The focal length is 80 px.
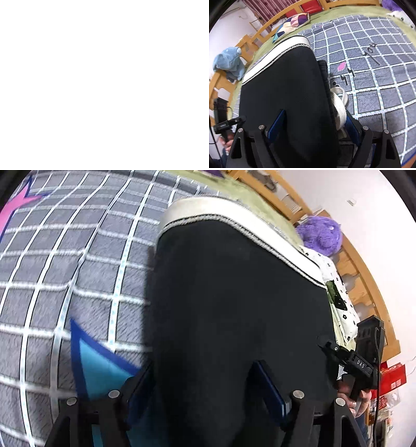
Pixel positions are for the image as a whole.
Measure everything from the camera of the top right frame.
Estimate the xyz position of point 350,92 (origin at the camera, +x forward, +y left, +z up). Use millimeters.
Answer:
(122, -60, -14)

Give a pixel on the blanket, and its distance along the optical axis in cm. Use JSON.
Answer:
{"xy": [379, 65], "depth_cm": 11.8}

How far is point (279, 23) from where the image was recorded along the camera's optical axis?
1.43m

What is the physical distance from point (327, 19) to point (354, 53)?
44.1 cm

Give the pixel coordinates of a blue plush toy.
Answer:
(228, 62)

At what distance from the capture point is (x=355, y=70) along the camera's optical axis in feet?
0.45

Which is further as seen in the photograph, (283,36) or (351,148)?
(283,36)

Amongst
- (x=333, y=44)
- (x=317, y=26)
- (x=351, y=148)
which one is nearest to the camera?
(x=351, y=148)

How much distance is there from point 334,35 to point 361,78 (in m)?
0.18

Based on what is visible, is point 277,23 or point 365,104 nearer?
point 365,104

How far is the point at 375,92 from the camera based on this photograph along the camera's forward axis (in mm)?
100

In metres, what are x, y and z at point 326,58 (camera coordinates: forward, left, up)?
(0.193, -0.034, 0.063)

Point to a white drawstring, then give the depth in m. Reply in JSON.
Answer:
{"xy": [339, 104], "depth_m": 0.088}

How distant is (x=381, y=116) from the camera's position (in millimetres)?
78

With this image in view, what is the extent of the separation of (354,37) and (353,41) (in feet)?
0.08

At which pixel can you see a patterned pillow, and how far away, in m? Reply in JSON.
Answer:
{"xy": [292, 25], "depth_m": 0.521}

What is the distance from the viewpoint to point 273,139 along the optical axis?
0.206 ft

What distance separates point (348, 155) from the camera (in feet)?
0.23

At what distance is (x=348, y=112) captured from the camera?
91 mm

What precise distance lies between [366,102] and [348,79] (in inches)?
2.02

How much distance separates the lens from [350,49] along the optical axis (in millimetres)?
173
